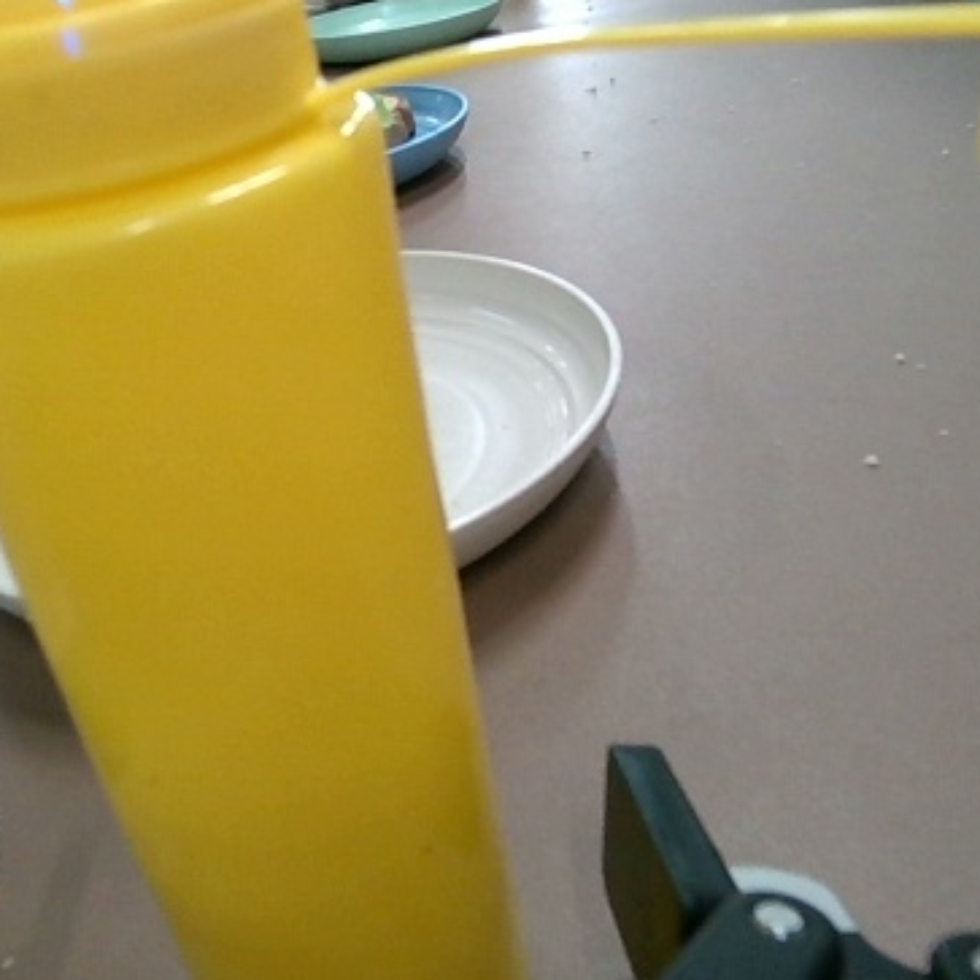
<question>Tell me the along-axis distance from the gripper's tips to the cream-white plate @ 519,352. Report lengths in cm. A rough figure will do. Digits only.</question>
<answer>16</answer>
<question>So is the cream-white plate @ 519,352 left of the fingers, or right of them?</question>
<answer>right</answer>
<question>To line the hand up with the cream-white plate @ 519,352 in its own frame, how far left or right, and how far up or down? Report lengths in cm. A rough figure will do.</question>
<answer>right 6 / up 5</answer>
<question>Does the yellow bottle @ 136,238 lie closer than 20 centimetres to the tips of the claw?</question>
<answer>yes</answer>
